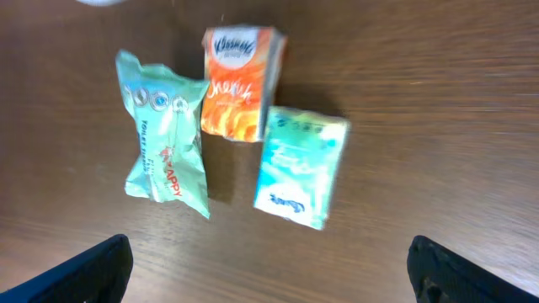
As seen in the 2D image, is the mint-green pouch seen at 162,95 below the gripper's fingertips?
No.
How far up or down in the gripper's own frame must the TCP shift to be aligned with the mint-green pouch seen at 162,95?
0.024 metres up.
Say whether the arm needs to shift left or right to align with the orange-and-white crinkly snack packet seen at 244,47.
Left.
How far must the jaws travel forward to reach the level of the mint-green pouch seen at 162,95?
About 0.130 metres.
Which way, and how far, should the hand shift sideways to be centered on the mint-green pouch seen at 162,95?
0.079 metres to the left.
